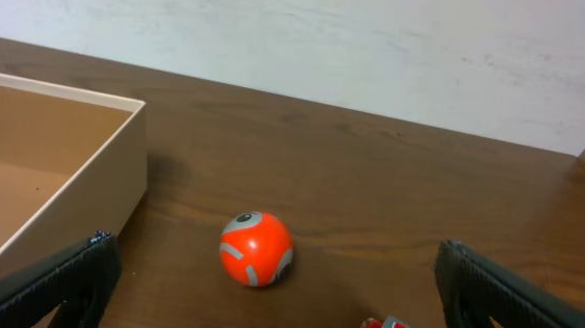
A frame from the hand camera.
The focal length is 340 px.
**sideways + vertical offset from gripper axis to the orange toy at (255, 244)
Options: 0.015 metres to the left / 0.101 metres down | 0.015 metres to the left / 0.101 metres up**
0.015 metres to the left / 0.101 metres down

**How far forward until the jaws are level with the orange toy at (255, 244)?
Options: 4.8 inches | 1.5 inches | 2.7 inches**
4.8 inches

